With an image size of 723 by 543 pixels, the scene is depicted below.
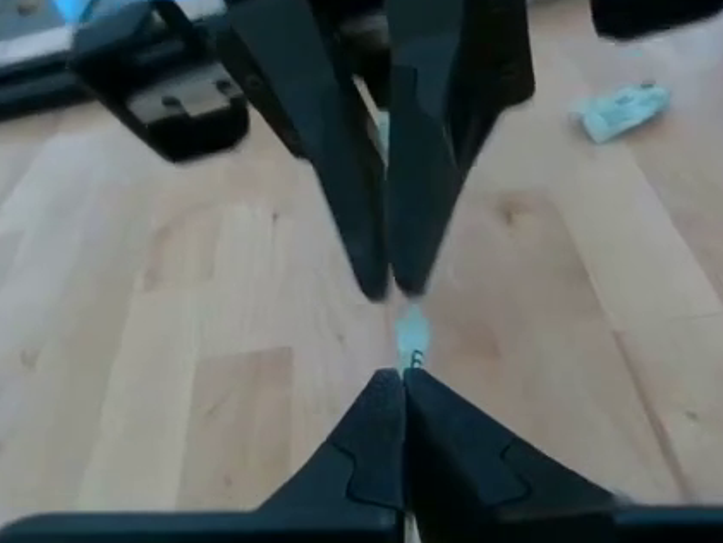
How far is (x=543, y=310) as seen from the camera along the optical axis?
0.806 ft

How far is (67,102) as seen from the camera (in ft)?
1.519

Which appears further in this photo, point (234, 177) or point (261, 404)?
point (234, 177)

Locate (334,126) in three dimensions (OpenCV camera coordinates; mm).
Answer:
(-7, -34, 131)

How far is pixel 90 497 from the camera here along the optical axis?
0.227 m

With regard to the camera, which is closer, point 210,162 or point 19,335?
point 19,335

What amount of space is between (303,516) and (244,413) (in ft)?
0.706

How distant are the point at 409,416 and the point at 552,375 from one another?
0.158m

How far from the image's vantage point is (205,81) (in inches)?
6.83

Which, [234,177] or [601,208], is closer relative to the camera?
[601,208]

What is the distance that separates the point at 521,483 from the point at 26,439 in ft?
0.866

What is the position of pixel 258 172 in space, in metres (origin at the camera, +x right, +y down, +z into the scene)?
(-0.065, -0.062, 0.352)

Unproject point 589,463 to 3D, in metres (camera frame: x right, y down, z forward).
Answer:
(0.082, 0.069, 0.200)

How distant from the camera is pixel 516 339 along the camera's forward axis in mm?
239

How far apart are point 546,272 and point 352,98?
0.493ft

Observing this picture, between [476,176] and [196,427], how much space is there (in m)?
0.195

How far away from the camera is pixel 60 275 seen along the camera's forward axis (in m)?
0.324

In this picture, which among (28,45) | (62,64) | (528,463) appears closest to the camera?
(528,463)

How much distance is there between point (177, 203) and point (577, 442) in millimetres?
264

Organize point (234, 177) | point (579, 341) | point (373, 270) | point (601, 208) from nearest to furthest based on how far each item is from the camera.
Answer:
point (373, 270) → point (579, 341) → point (601, 208) → point (234, 177)

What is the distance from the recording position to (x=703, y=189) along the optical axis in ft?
0.898

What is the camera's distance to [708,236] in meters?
0.256

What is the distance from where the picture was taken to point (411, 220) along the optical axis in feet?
0.394
